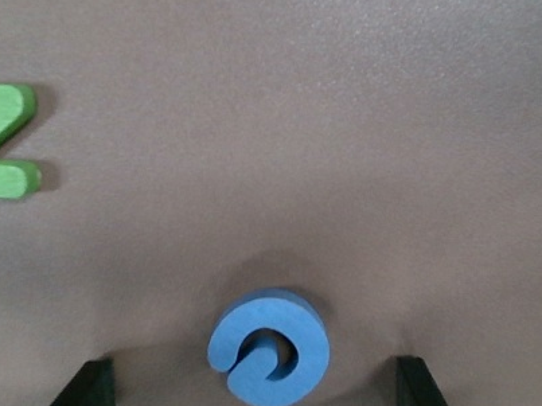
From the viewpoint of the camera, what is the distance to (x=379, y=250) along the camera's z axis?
5.58 inches

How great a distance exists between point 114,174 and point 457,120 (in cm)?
9.3

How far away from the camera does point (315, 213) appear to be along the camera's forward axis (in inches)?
5.54

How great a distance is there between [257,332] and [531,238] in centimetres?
7.9

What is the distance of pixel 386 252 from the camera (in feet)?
0.465

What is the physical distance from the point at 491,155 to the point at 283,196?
2.22 inches

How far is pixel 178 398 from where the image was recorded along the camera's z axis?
0.502 feet

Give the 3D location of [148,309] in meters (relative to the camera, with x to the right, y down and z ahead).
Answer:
(-0.034, 0.030, 0.148)

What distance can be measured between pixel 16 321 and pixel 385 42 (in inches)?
5.04

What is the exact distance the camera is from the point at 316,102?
13.5 cm

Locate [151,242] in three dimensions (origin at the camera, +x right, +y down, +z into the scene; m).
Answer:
(-0.033, 0.011, 0.145)

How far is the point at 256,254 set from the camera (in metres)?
0.144

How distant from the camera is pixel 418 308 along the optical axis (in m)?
0.144

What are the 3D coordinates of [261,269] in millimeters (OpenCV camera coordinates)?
(-2, 18, 145)

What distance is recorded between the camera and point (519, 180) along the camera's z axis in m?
0.136

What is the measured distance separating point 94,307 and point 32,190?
1.44 inches

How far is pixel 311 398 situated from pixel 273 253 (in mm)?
44

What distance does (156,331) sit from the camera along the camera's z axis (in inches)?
5.89
